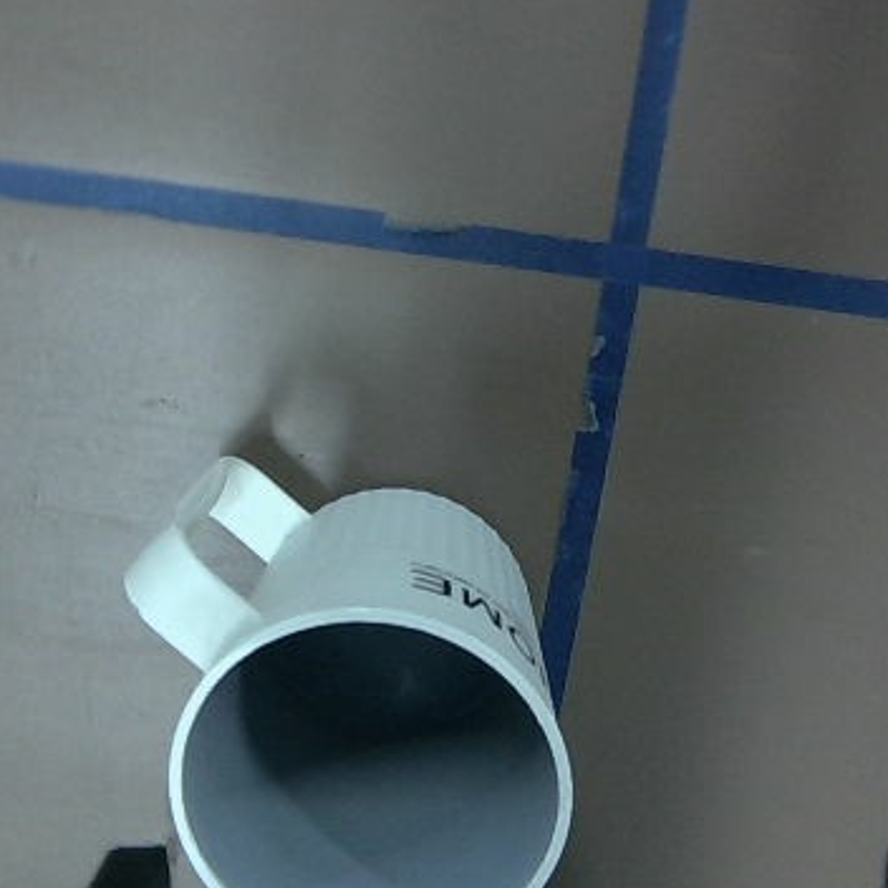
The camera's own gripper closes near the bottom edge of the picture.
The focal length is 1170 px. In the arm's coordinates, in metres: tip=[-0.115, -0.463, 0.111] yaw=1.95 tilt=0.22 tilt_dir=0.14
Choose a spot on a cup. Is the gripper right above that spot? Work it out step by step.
Cup: pixel (334, 821)
Spot straight below the gripper: (512, 675)
Gap right in the picture ≈ -0.039 m
Gap up in the picture ≈ -0.058 m
Picture right, in the arm's axes = (cos(yaw), sin(yaw)) = (cos(1.95), sin(1.95)) = (-0.370, 0.929)
Picture up, in the arm's axes = (-sin(yaw), cos(yaw)) = (-0.929, -0.370)
Move = gap right · picture right + gap up · picture up = -0.039 · (-0.370, 0.929) + (-0.058) · (-0.929, -0.370) = (0.068, -0.015) m
Goal = tip + move = (-0.115, -0.463) + (0.068, -0.015) = (-0.047, -0.478) m
Distance to move = √(0.068² + (-0.015)²) = 0.070 m
Lined up (within 0.02 m)? 0.070 ≥ 0.02, so no
